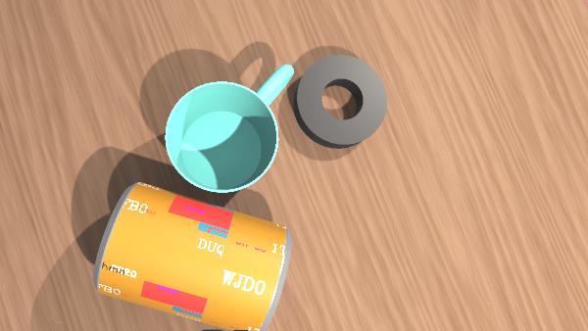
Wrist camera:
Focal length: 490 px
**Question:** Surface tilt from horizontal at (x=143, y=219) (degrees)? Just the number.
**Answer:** 24

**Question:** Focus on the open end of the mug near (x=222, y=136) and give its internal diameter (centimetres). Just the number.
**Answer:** 7

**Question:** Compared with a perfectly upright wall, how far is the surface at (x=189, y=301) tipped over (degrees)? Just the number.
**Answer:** 51

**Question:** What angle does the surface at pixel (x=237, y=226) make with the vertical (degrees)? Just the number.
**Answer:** 42

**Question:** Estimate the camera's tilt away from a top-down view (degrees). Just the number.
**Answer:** 11

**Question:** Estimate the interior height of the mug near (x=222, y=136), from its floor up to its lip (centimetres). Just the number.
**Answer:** 6

